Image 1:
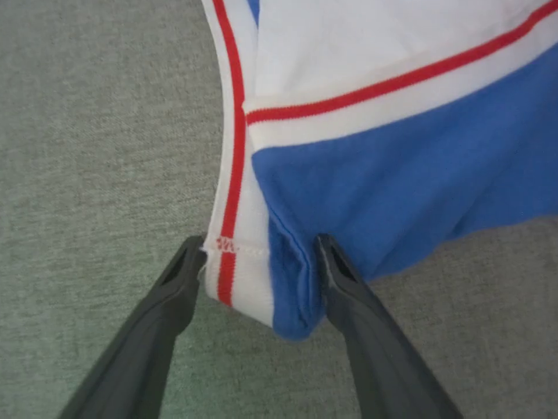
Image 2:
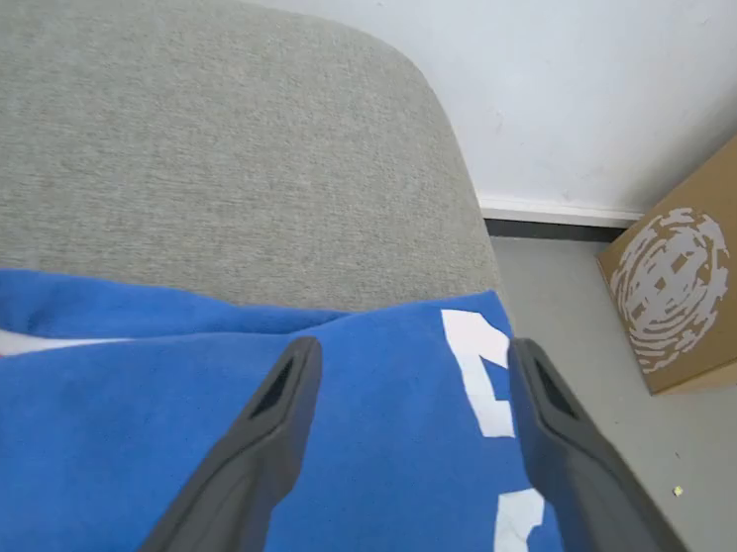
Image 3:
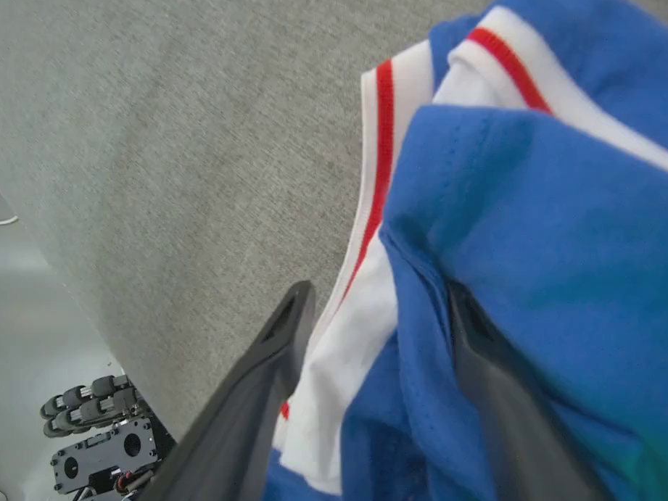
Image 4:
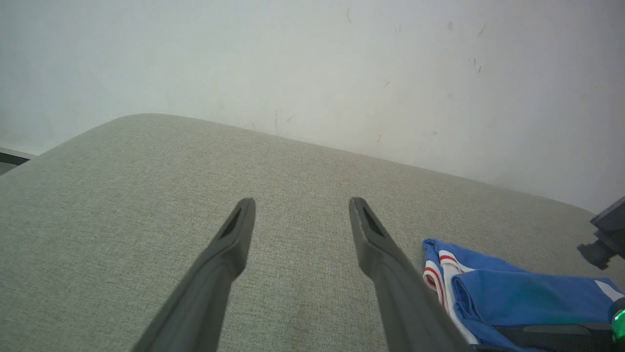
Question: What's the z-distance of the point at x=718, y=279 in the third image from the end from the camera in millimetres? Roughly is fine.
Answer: 548 millimeters

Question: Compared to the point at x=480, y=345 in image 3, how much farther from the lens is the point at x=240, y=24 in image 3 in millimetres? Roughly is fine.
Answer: 66 millimeters

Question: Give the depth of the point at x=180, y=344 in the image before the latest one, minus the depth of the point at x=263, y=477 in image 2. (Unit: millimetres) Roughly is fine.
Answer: 76 millimeters

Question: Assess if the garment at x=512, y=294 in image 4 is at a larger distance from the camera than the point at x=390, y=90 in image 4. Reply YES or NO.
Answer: NO

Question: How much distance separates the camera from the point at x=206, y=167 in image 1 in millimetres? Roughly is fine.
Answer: 109 millimeters

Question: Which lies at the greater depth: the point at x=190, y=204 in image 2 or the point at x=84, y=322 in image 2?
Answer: The point at x=190, y=204 in image 2

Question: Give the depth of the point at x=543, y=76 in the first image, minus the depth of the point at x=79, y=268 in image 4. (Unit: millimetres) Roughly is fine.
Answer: -83 millimeters

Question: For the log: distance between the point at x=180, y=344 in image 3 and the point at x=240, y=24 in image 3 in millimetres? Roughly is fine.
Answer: 130 millimeters

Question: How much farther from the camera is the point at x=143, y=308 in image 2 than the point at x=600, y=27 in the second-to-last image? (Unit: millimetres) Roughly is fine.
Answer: 87 millimeters

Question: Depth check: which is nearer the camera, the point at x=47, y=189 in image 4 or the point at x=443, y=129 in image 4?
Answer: The point at x=47, y=189 in image 4

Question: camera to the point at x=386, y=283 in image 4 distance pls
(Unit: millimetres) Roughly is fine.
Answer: 67 millimeters

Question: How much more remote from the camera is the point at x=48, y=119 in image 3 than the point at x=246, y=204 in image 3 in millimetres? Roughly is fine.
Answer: 57 millimeters

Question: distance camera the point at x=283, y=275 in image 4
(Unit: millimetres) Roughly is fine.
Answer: 214 millimeters

